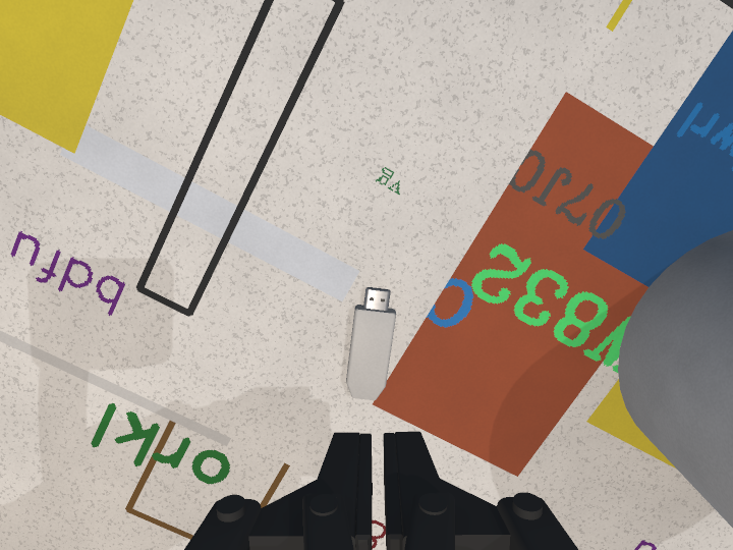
point (x=104, y=513) L/R of the gripper	left
the plug at pixel (x=371, y=344) offset from fingertips	left: 2 millimetres, up: 2 millimetres, forward: 61 millimetres
lateral gap from the fingertips to point (x=594, y=249)	right: 72 millimetres
point (x=311, y=461) sideways correction	left: 24 millimetres
